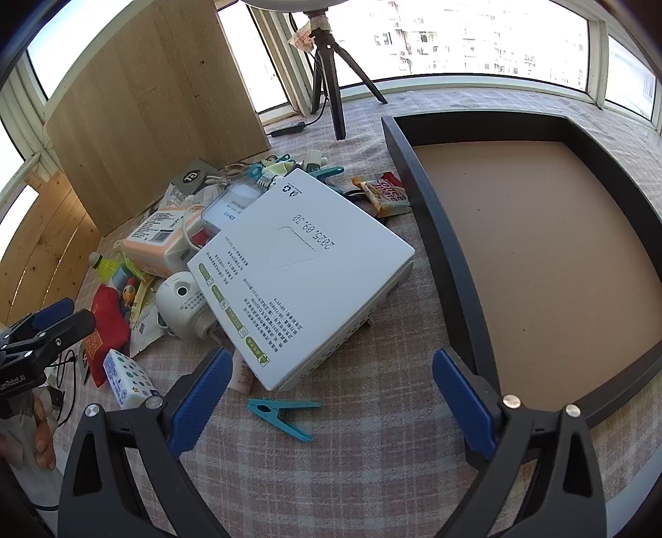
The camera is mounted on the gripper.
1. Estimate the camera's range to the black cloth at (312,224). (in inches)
I don't see any black cloth in this image.
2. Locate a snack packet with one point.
(387,193)
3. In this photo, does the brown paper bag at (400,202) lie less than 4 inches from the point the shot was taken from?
I don't see a brown paper bag.
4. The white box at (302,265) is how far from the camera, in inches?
That's 6.2 inches.
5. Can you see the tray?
yep
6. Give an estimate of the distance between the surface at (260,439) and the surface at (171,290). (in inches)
Around 5.5 inches, point to point.
